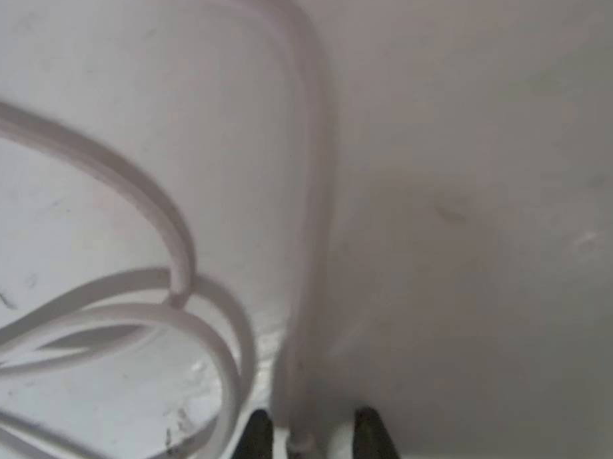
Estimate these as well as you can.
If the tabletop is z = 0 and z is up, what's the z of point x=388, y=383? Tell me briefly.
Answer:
Its height is 0.0 cm.
